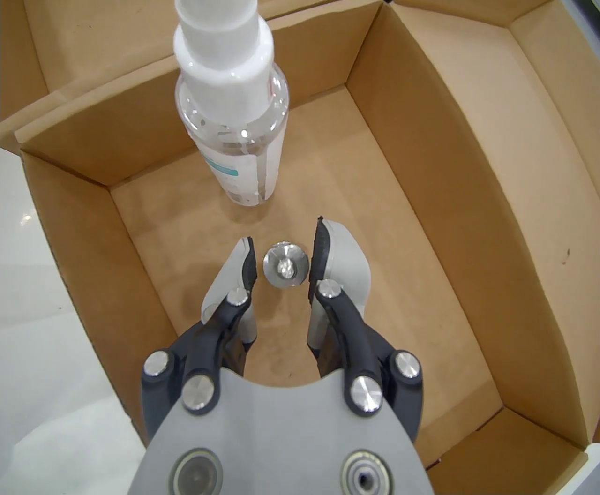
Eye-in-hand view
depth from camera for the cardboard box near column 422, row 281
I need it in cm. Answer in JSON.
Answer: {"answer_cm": 17.6}
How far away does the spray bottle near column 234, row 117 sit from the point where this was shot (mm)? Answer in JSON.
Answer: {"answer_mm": 68}
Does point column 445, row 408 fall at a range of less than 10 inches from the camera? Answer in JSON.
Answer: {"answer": true}
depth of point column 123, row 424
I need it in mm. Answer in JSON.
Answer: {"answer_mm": 149}
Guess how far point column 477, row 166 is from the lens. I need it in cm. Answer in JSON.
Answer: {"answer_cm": 12.2}
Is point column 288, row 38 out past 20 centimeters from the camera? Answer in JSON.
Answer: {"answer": false}
